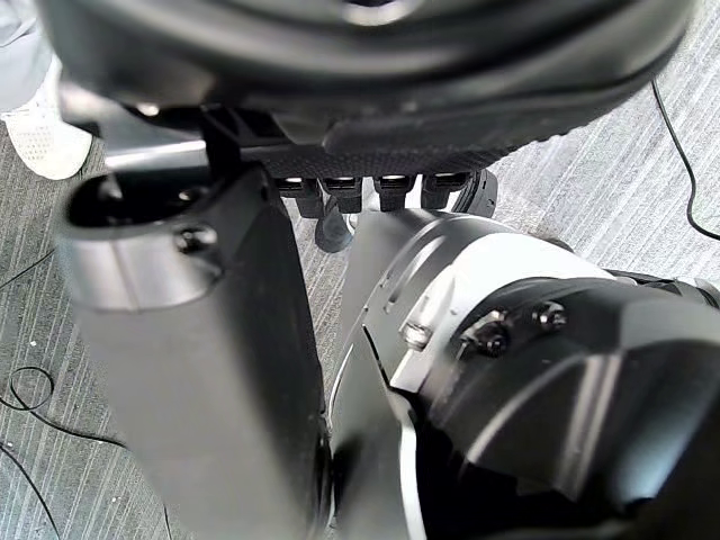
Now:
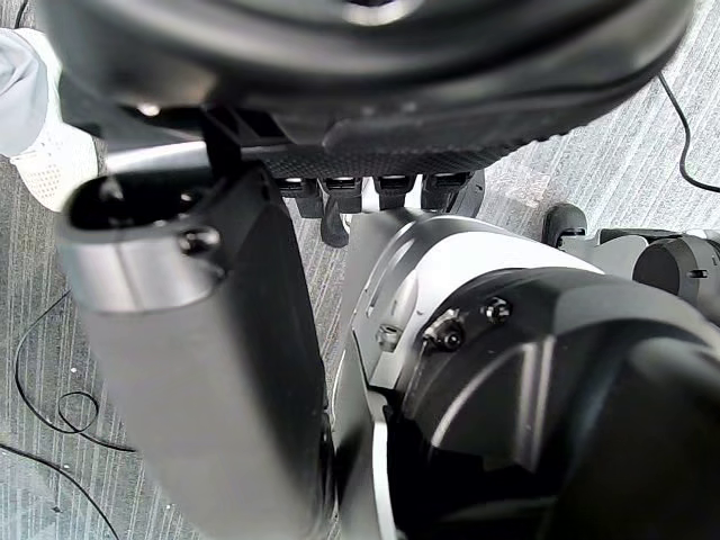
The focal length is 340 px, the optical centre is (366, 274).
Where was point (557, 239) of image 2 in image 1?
hidden
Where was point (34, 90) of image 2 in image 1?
[37, 50]
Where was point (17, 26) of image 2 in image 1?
out of view
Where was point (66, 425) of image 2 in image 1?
[17, 401]
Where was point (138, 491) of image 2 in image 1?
[84, 479]
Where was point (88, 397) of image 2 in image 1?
[44, 374]
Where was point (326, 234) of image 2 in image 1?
[320, 237]
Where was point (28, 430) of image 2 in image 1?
out of view
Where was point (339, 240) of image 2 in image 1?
[330, 244]
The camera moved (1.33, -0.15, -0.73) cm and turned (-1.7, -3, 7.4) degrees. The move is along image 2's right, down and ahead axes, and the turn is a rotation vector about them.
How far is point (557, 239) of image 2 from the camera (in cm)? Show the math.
In image 1: hidden, so can't triangulate
Estimated depth ~ 59.2 cm
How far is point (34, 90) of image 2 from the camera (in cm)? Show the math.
In image 1: (37, 50)
Lens distortion: too large to triangulate
Estimated depth ~ 48.5 cm
